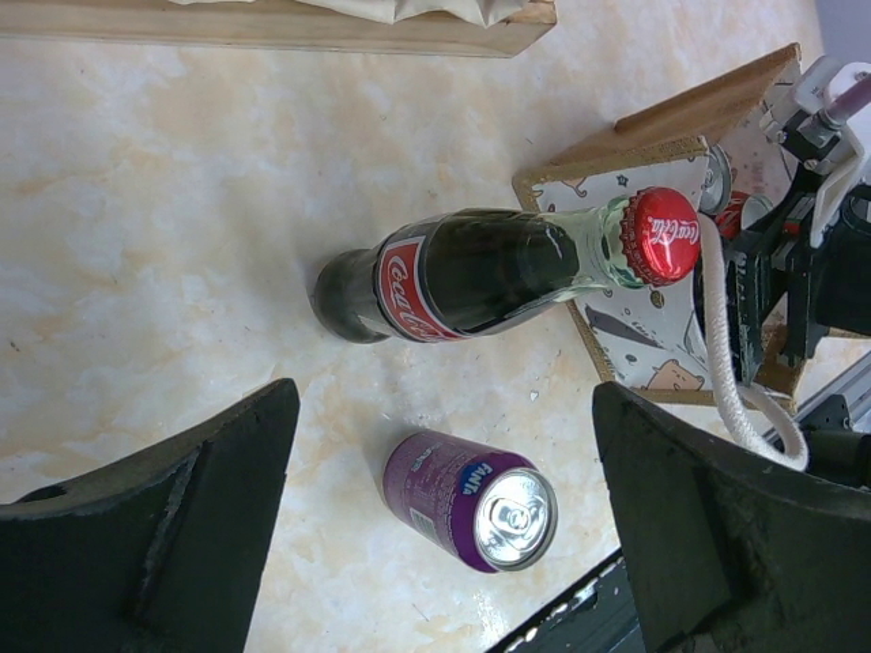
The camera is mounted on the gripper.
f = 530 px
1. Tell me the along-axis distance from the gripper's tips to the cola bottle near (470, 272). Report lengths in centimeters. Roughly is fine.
About 6 cm.
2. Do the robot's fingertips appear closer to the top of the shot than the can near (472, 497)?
Yes.
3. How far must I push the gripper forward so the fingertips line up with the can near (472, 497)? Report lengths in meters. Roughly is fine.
About 0.03 m.
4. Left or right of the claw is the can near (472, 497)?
Right.
